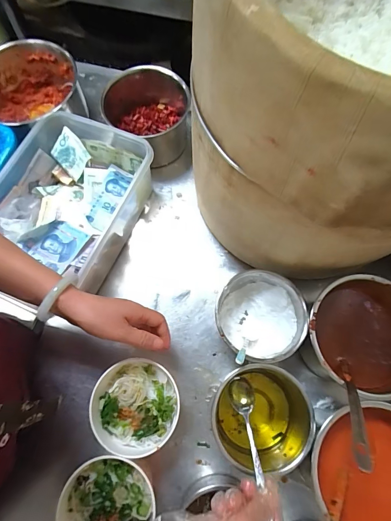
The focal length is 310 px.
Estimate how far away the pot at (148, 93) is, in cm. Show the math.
Edges: (152, 65), (152, 169)
Physical size ≈ 20.0 cm
Apparent size = 169 - 65 = 104 px
Distance from the camera = focal length * physical size / apparent size = 310 * 20.0 / 104 = 59.6 cm
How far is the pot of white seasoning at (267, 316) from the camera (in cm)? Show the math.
Edges: (215, 316), (308, 316)
Physical size ≈ 14.6 cm
Apparent size = 308 - 215 = 93 px
Distance from the camera = focal length * physical size / apparent size = 310 * 14.6 / 93 = 48.7 cm
